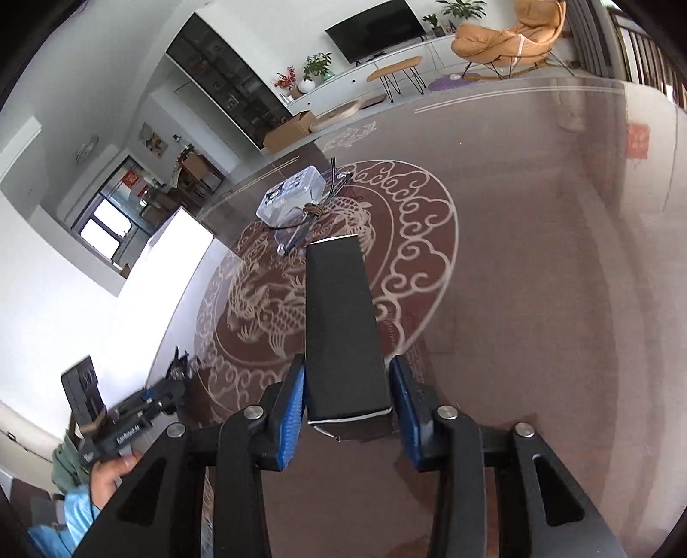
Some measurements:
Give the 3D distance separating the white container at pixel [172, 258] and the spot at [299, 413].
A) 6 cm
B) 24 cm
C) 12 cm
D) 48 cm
D
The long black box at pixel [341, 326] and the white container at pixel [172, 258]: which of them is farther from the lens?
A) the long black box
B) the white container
B
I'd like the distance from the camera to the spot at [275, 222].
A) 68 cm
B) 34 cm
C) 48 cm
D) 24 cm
B
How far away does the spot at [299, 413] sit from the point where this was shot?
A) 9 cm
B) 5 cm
A
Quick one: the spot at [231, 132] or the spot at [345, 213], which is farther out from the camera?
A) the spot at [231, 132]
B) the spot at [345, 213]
A
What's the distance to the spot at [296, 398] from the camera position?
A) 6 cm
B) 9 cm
B
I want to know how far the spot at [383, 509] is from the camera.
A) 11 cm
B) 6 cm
A
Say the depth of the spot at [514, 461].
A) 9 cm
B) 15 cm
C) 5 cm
C
